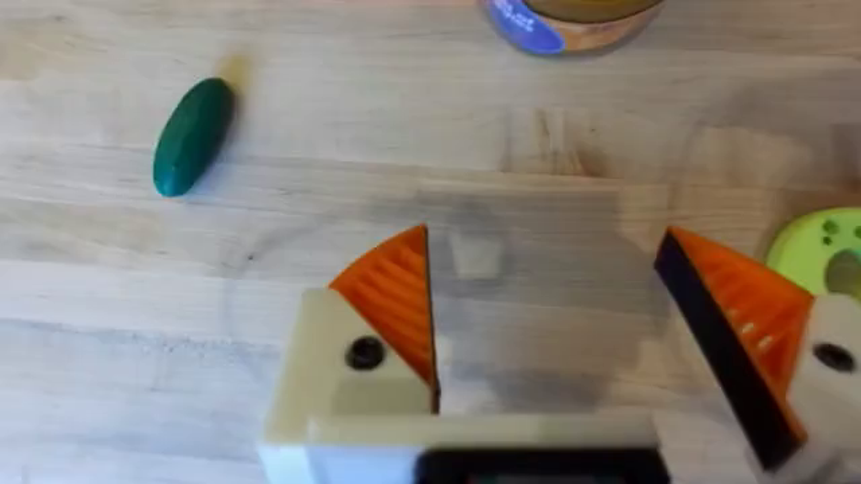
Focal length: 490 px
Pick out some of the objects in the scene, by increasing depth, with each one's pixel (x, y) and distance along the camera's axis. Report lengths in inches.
lime green plastic object: [802, 252]; 12.5 in
lime green plastic object: [194, 135]; 13.7 in

